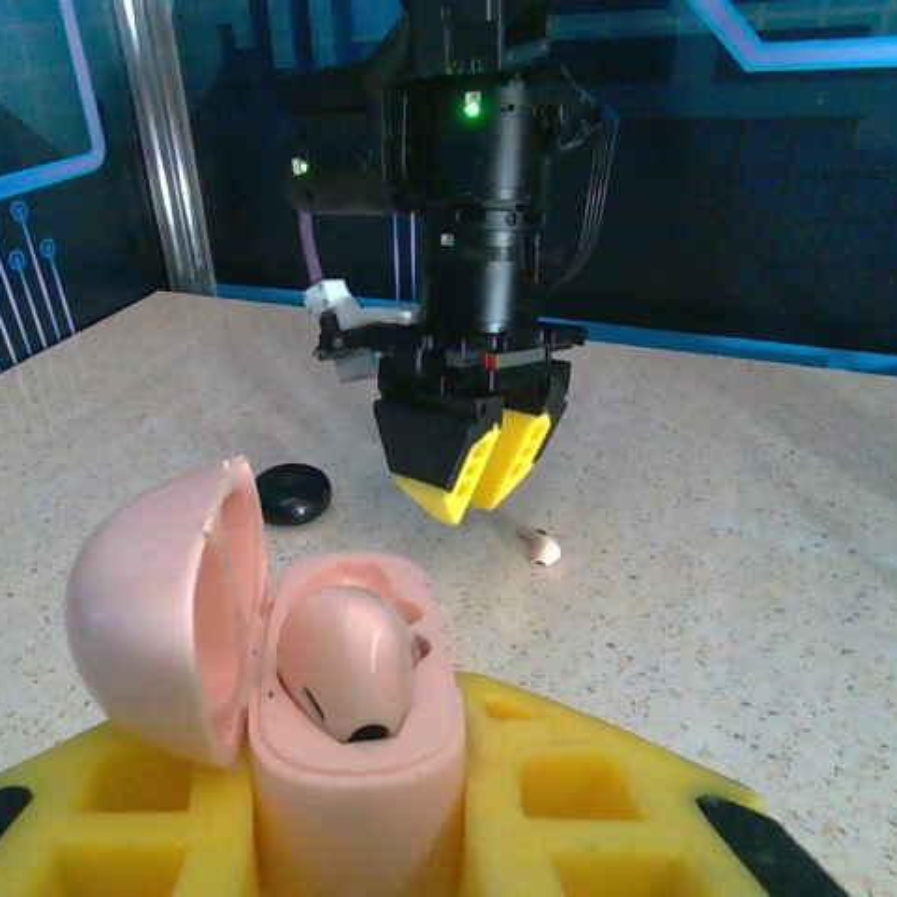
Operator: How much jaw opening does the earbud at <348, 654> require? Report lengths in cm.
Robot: 1.3 centimeters
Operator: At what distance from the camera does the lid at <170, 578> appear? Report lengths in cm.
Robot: 6.1 centimeters
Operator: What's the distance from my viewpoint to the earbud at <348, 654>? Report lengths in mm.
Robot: 64 millimeters
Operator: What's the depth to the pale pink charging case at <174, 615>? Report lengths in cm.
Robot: 5.8 centimeters
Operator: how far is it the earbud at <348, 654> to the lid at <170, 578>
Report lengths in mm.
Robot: 17 millimeters
